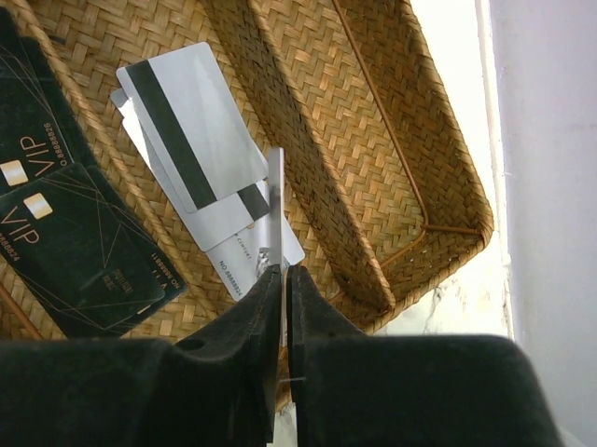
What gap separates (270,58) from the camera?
0.175m

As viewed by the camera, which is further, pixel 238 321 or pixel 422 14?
pixel 422 14

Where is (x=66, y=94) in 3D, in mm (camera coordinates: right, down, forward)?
(-120, -68, 185)

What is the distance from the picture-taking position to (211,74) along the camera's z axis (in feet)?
0.693

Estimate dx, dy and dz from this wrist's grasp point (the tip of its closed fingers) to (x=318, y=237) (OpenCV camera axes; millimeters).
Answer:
(17, -12, 96)

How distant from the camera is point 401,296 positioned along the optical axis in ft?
0.697

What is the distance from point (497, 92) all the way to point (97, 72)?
0.301 metres

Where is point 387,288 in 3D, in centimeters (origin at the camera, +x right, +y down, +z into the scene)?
(4.7, 3.4, 19.9)

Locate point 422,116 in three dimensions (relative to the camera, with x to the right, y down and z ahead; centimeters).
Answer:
(7.6, -6.9, 23.1)

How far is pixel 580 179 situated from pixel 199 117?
0.906 ft

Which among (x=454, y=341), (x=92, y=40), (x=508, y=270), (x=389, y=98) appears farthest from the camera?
(x=508, y=270)

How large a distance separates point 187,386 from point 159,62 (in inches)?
7.88

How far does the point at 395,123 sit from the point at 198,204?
14.6 cm

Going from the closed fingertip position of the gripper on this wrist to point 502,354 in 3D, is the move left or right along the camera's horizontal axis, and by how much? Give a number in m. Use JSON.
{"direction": "right", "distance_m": 0.024}

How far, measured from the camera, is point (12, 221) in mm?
179

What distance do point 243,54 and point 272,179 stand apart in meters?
0.071

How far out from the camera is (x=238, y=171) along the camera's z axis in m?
0.220

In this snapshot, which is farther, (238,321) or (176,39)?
(176,39)

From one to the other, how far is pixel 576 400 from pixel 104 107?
16.47 inches

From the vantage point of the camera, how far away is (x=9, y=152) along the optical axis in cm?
17.7

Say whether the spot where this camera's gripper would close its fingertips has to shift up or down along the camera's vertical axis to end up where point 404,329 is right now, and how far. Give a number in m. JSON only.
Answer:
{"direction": "down", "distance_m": 0.061}

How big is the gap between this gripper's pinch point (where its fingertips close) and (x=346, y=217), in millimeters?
59

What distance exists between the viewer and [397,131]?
0.259 m

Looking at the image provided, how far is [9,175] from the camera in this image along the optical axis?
178 millimetres

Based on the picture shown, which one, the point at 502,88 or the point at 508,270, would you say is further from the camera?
the point at 508,270

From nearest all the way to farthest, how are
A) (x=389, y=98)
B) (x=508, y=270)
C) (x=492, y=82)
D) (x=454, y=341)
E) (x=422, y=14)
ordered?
(x=454, y=341) → (x=389, y=98) → (x=422, y=14) → (x=492, y=82) → (x=508, y=270)

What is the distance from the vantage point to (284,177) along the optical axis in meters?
0.242
